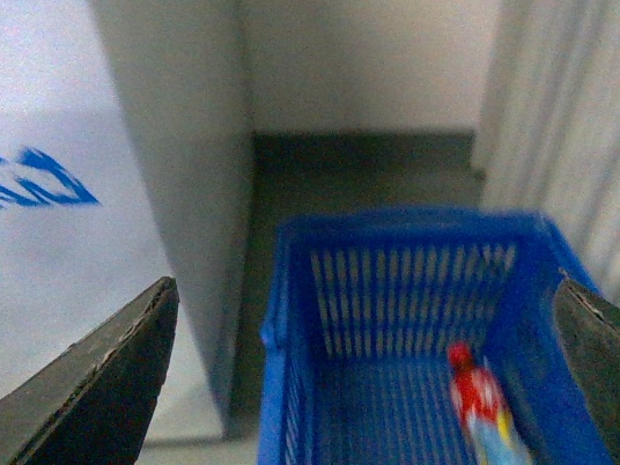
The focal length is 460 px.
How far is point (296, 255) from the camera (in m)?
0.518
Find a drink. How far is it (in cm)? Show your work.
Location: (477, 396)
Edge pixels: (460, 418), (504, 398)
Size in the image = sqrt((504 - 460)^2 + (418 - 398)^2) = 48 px
Physical size: about 5.9 cm
Distance = focal length * physical size / size in the image = 460 * 5.9 / 48 = 56.5 cm
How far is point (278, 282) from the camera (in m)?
0.474
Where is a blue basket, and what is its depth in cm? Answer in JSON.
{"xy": [282, 293], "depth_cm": 46.7}
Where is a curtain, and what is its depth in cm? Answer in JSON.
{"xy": [602, 83], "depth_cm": 50.6}
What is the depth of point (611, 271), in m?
0.519
